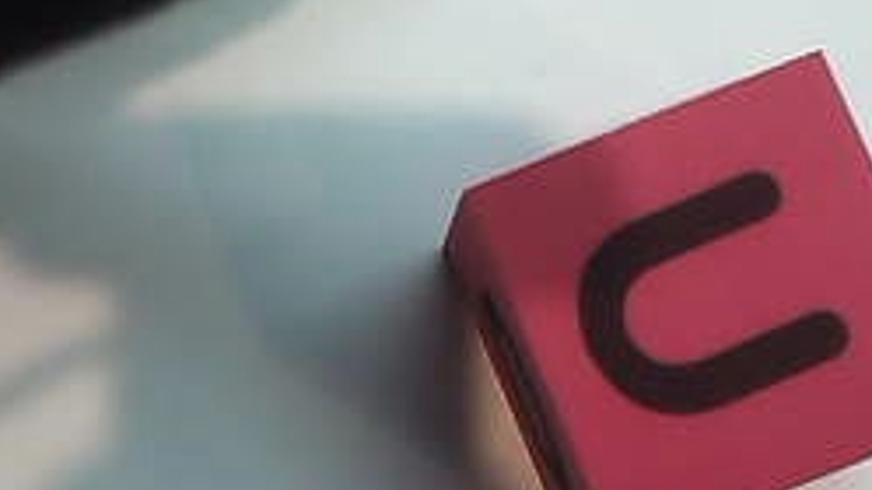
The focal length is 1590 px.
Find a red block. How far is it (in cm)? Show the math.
Pixel: (709, 313)
Opposite edges: (630, 122), (780, 488)
Apparent size = √((780 − 630)² + (488 − 122)²) = 396 px
Physical size ≈ 4.9 cm
Distance from the camera = focal length × physical size ÷ apparent size = 1590 × 4.9 ÷ 396 = 19.7 cm
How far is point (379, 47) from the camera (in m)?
0.253
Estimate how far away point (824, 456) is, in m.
0.196
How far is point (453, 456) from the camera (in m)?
0.243
